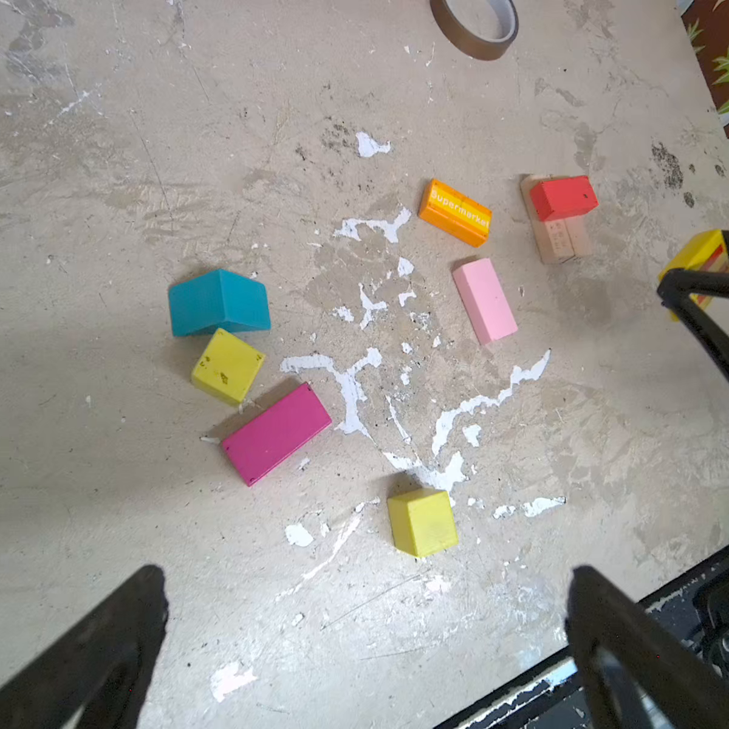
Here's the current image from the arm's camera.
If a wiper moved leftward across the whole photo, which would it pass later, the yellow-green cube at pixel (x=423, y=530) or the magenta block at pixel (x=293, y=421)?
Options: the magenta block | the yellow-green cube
the magenta block
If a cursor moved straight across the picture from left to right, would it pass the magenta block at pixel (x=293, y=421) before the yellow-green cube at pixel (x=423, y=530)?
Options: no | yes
yes
